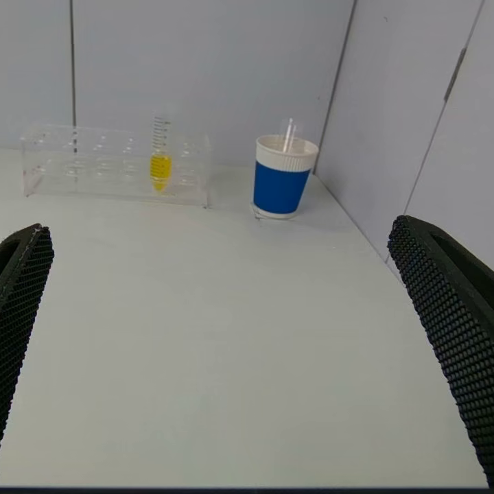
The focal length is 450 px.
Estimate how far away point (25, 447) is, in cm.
26.2
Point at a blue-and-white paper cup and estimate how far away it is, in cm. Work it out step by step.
Pixel: (282, 167)
Opposite edges: (255, 173), (305, 182)
Size in the image = √((305 - 255)² + (182 - 173)²) = 51 px
Real size ≈ 6.2 cm
Distance = focal length × real size / size in the image = 450 × 6.2 / 51 = 54.7 cm
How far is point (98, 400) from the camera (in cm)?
29.8
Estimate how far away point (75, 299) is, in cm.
38.9
